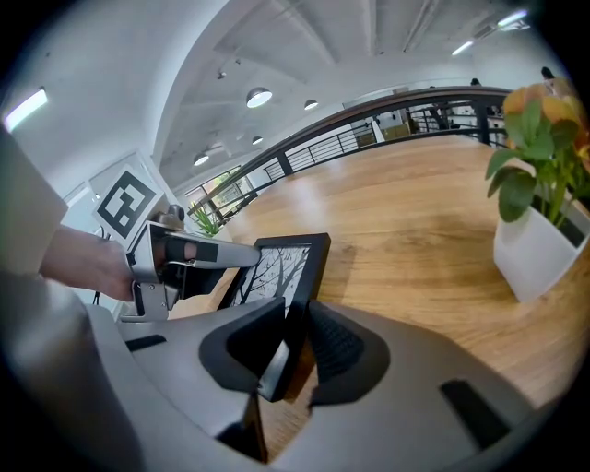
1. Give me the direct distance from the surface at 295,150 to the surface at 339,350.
About 6.41 m.
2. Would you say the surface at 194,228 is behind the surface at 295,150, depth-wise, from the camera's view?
No.
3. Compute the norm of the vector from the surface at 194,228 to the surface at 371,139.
About 5.79 m.
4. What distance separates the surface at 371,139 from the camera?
About 4.06 m.
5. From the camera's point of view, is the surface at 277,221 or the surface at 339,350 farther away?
The surface at 277,221.
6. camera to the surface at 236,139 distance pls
About 4.48 m.
